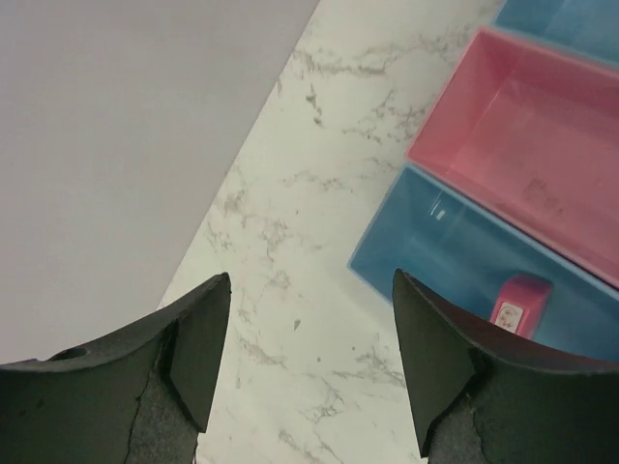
Operator: Which one's nearer, the surface at 350,423 or the surface at 123,276?
Robot: surface at 350,423
Operator: At what distance from the camera does the surface at 64,86 appear in mm? Leave out the unit.
Robot: 255
Operator: Estimate depth: the surface at 499,330. Use mm. Leave out the unit.
Robot: 90
Operator: How far does the camera sit from the surface at 411,381 in mm? Leave out the unit.
Robot: 121
Operator: Is the surface at 143,427 located more distant from the camera compared to the surface at 433,57? True or false?
Robot: False.
